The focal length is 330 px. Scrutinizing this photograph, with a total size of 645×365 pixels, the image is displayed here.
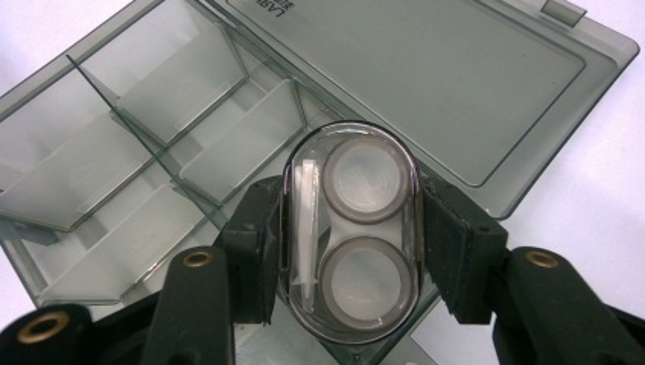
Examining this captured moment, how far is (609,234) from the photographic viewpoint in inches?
5.65

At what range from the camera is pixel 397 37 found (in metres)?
0.189

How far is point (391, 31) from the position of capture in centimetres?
19.1

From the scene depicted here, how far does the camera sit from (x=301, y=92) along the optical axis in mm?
148

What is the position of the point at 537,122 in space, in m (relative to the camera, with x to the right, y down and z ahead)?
(0.106, -0.029, 0.162)

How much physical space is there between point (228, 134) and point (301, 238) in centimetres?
6.9

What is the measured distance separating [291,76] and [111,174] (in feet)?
0.345

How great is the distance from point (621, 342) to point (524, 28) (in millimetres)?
186

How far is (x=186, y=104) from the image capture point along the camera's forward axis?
0.173m

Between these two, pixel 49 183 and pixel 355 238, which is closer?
pixel 355 238

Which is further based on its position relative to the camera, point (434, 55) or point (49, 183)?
point (434, 55)

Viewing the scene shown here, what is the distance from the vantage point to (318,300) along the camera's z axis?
3.17 inches

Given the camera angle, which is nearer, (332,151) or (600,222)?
(332,151)

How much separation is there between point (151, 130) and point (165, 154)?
0.018 m

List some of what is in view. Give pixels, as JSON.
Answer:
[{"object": "clear oval case", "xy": [350, 231]}]

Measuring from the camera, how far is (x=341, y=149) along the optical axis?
84 millimetres

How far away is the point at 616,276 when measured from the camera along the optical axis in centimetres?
13.8

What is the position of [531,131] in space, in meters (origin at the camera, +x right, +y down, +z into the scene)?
(0.103, -0.025, 0.161)
